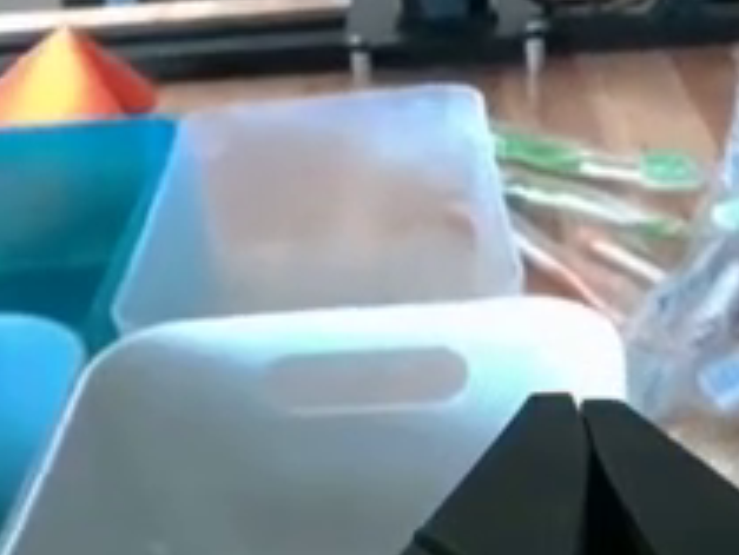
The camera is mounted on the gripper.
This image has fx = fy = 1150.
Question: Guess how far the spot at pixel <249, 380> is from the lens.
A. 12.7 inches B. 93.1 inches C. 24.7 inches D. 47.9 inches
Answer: A

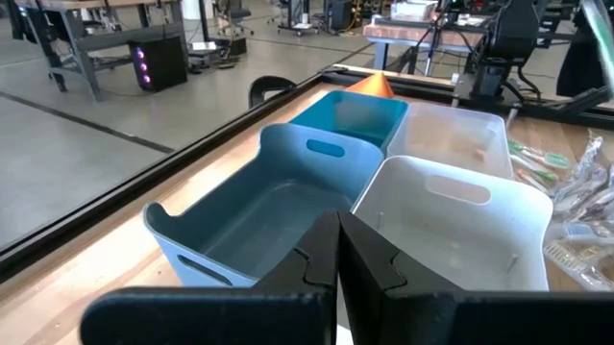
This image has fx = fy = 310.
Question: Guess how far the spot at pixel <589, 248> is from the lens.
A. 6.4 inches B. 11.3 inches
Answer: B

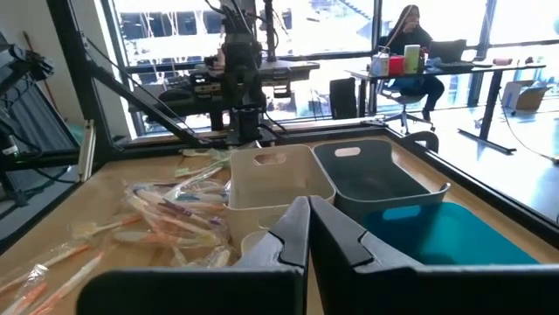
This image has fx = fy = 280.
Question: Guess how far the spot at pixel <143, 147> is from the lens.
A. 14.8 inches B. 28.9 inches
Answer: B

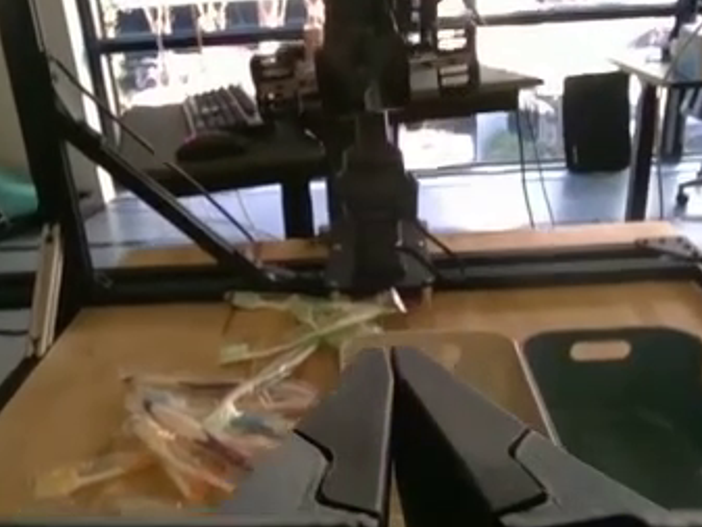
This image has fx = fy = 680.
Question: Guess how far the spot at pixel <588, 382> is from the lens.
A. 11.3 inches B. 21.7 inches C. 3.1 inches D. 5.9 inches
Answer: B

